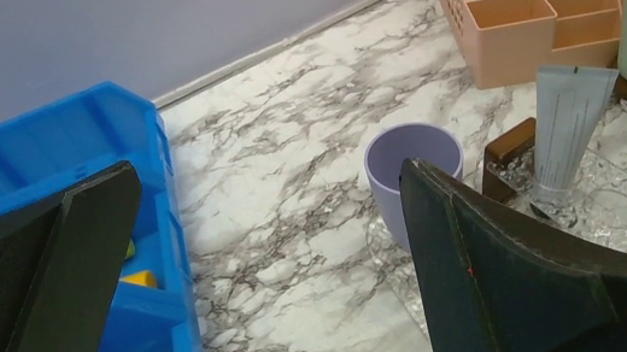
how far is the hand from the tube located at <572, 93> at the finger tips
About 27.7 centimeters from the tube located at <572, 93>.
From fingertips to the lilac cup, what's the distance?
Something like 28.8 centimeters.
